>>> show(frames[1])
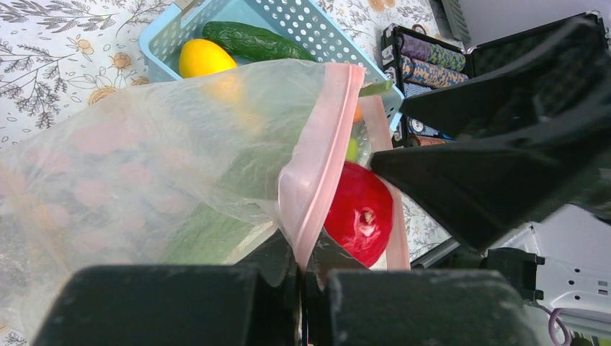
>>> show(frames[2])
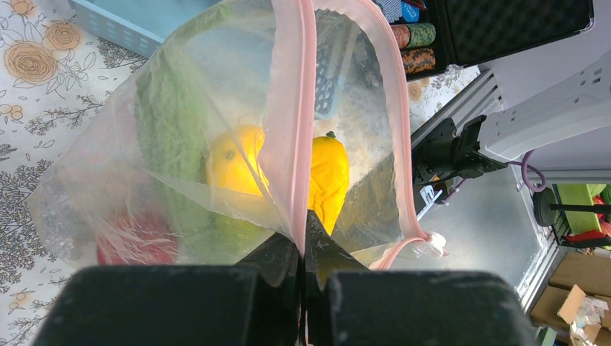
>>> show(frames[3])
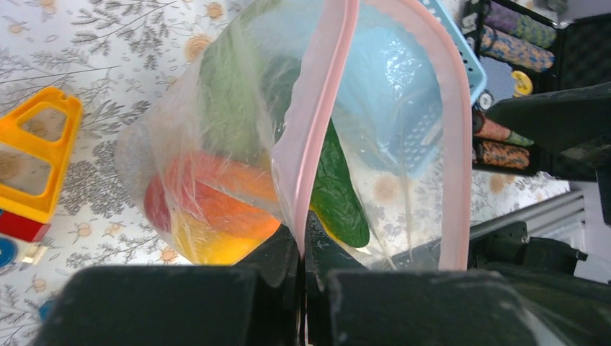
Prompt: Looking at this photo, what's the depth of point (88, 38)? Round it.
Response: The camera is 33 centimetres from point (88, 38).

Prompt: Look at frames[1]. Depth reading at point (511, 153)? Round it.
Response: Depth: 14 centimetres.

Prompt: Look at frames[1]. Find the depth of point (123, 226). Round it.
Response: 30 centimetres, roughly.

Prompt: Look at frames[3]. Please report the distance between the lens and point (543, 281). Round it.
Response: Somewhere near 11 centimetres.

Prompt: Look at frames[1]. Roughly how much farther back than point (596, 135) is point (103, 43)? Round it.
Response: Point (103, 43) is 23 centimetres farther back.

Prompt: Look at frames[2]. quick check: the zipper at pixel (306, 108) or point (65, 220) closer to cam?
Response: The zipper at pixel (306, 108) is closer.

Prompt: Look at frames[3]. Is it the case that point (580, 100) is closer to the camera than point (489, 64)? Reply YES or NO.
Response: YES

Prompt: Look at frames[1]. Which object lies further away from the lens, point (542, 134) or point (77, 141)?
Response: I'd go with point (77, 141).

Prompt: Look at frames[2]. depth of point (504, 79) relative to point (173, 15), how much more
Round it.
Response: Approximately 36 centimetres.

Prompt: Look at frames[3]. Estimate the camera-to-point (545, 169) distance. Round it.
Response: Maybe 58 centimetres.

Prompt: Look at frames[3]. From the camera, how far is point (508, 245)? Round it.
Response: Maybe 54 centimetres.

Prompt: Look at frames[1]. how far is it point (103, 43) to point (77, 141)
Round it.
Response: Approximately 12 centimetres.

